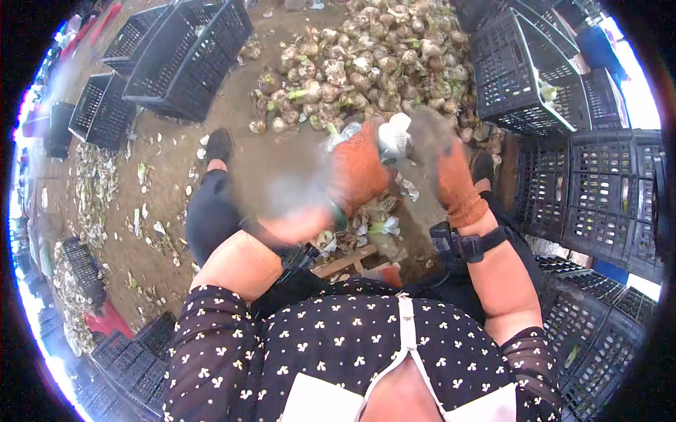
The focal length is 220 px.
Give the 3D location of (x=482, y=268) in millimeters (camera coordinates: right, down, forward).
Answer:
(182, 77, 226)

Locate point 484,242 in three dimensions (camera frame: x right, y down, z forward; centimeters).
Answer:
(17.5, 4.1, 21.6)

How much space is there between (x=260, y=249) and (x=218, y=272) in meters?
0.054

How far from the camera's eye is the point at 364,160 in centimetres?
25.1

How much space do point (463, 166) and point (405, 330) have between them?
191 millimetres

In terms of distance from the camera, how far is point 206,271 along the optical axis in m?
0.197

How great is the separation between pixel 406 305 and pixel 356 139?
0.202 metres

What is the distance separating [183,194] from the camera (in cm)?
60.8

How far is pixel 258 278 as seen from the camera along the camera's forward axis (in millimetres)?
218

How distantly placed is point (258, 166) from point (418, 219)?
51.4 centimetres

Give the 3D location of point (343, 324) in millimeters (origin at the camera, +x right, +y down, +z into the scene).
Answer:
(3, 109, 182)

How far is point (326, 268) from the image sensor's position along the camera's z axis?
61.4cm

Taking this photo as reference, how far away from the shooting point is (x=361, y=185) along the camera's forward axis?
25.0 cm

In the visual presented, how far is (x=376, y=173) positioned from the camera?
255 millimetres

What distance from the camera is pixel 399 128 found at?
0.843 ft

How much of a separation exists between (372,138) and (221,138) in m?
0.547

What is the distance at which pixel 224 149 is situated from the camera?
59.3 centimetres
